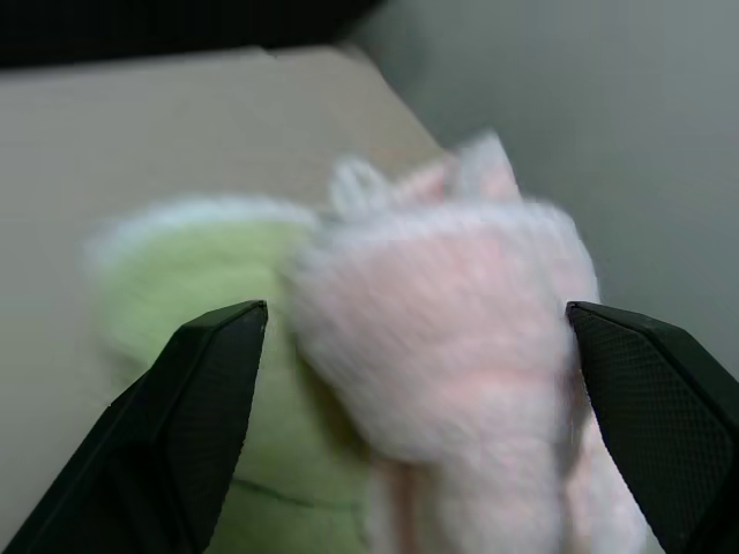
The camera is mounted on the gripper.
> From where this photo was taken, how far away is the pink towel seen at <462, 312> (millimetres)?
85
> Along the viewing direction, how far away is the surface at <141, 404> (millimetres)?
65
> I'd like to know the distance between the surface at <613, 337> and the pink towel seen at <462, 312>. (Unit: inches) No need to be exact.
1
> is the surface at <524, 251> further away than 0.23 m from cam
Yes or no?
No.
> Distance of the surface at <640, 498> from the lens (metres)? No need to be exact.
0.08
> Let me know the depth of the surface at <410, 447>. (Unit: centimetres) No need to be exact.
9
